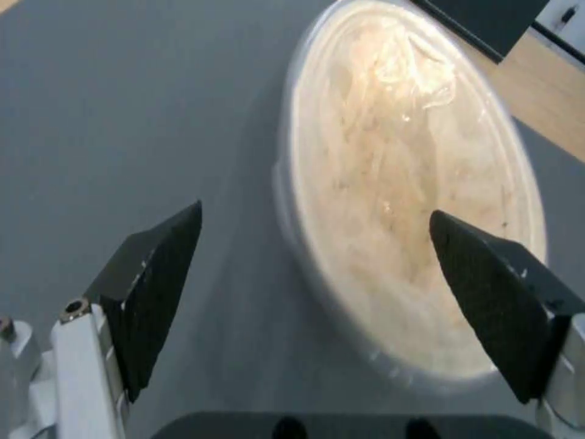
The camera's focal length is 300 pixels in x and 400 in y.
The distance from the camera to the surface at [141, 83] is 208 millimeters.
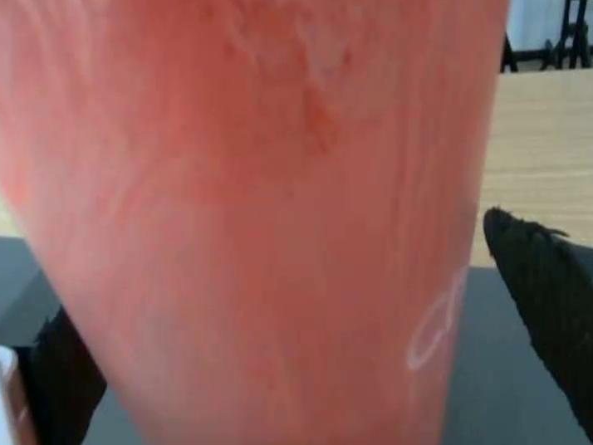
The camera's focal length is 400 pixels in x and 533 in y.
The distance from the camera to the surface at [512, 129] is 324 millimeters.
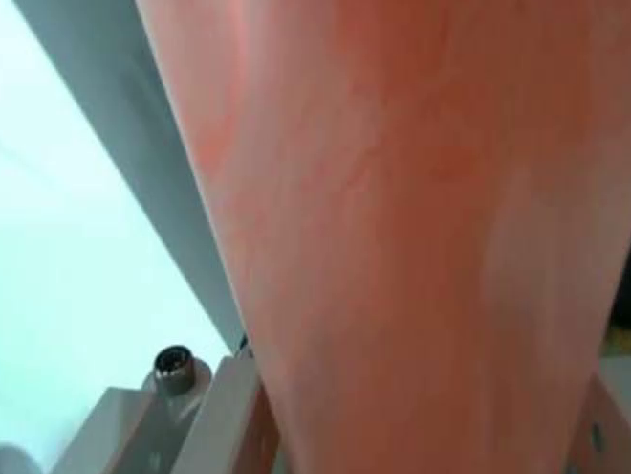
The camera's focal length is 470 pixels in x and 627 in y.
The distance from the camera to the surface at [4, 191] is 674 millimeters.
